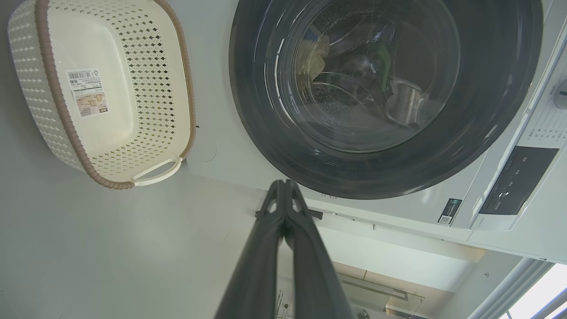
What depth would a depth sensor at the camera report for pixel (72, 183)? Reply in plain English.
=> Around 40.7 cm.
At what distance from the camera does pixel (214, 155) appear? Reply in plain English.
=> Estimated at 53.5 cm.
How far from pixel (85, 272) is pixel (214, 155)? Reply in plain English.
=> Close to 37.4 cm.
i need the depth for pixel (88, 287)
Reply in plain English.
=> It's roughly 45.8 cm from the lens.
